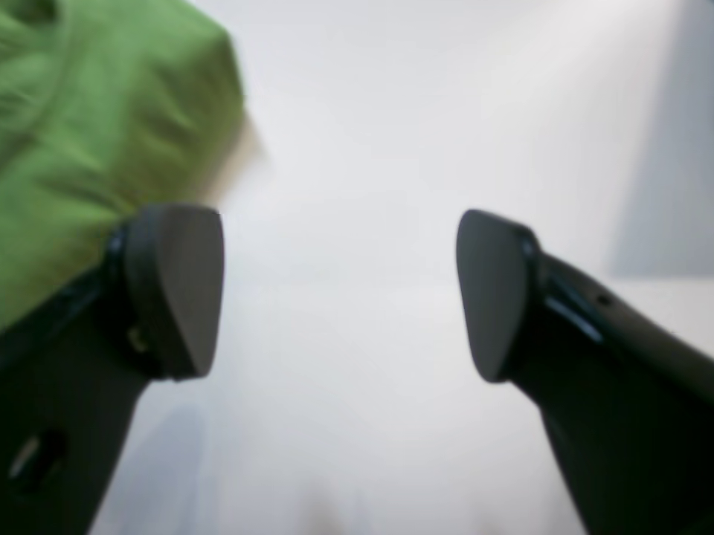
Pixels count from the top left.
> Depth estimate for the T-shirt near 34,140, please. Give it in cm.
16.5 cm or so.
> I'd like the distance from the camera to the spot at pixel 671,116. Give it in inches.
I'd say 14.3 in.
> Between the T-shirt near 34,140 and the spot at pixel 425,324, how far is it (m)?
They're about 0.212 m apart.
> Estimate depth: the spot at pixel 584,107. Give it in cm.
Approximately 33.6 cm.
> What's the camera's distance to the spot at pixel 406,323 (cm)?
It's roughly 24.2 cm from the lens.
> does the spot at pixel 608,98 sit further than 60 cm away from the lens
no
